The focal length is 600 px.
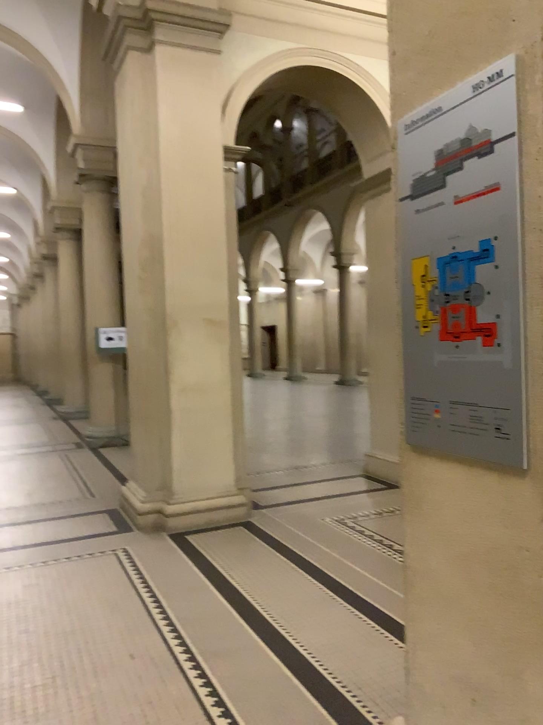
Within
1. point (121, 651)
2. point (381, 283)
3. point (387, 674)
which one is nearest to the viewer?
point (381, 283)

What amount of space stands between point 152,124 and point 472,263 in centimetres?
404

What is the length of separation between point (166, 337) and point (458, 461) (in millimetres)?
3620

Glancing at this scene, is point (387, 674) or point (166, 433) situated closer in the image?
point (387, 674)

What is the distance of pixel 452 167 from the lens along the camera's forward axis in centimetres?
148

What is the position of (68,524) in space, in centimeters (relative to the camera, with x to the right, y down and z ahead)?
(-163, 137, 487)

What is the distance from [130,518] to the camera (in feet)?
16.0

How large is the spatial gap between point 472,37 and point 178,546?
386cm

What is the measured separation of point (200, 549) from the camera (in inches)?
171

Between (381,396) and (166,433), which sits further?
(166,433)

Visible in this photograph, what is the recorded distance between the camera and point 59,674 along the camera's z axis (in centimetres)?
272

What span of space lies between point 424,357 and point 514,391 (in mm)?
308

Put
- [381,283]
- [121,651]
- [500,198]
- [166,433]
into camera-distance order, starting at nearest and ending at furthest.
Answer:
[500,198]
[381,283]
[121,651]
[166,433]

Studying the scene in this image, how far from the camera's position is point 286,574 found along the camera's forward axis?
150 inches

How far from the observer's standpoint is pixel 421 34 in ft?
5.28

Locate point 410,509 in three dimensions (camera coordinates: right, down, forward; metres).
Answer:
(0.38, 0.43, 1.66)

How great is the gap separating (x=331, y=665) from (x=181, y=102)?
4.22 metres

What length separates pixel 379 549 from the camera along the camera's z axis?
4.23 m

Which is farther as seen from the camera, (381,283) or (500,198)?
(381,283)

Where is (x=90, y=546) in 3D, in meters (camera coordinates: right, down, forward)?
(-1.33, 1.42, 4.47)

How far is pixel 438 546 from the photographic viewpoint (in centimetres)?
161

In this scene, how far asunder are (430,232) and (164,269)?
3.55m

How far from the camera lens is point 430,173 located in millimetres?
1562
